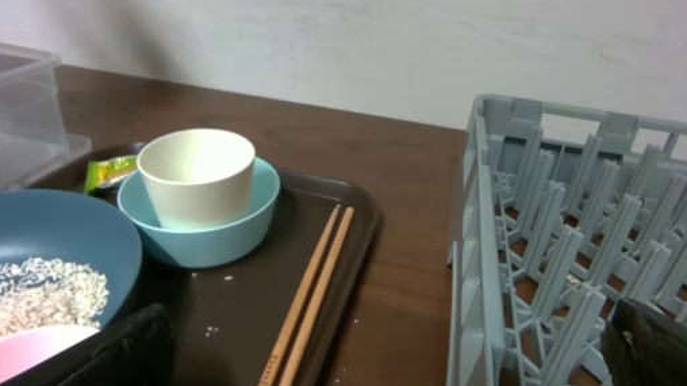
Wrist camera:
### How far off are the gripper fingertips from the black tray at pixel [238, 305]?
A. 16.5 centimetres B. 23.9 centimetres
B.

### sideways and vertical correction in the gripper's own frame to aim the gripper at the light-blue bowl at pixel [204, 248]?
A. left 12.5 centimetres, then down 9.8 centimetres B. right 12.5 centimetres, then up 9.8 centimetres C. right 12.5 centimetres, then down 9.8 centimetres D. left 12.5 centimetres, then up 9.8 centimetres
A.

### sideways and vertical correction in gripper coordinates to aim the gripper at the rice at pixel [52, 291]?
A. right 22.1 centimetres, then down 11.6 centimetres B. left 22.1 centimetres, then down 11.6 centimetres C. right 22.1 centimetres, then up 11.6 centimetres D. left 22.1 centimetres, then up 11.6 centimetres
B.

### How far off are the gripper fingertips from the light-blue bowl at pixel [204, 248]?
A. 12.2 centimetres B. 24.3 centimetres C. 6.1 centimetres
B.

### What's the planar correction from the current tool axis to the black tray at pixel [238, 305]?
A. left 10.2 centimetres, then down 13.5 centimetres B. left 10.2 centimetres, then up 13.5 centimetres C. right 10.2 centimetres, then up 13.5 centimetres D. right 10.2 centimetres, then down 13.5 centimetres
A.

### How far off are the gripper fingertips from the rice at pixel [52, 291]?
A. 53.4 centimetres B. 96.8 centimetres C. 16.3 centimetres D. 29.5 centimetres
D.

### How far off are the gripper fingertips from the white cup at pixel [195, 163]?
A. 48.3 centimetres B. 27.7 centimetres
B.

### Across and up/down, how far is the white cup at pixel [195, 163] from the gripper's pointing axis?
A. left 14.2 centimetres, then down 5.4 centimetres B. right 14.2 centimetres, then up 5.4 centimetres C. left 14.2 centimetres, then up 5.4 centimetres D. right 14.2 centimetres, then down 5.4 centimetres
A.

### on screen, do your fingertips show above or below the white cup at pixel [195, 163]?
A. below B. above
A.

